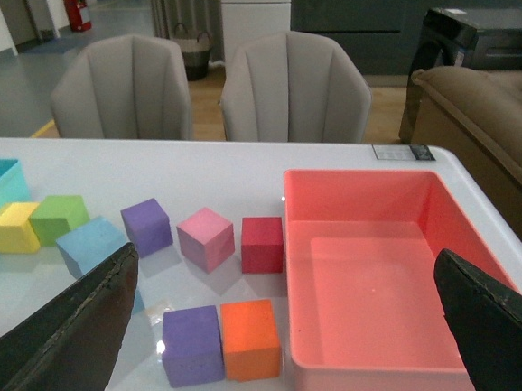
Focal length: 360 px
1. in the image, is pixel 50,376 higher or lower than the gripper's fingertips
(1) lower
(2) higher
(1) lower
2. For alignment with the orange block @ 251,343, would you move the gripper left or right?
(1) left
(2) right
(1) left
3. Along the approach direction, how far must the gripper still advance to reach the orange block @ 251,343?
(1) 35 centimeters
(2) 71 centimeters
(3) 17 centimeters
(3) 17 centimeters
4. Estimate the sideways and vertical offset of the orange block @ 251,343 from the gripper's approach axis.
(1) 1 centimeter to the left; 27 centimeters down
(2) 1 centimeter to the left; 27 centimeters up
(1) 1 centimeter to the left; 27 centimeters down
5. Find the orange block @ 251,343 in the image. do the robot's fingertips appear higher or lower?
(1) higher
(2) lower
(1) higher
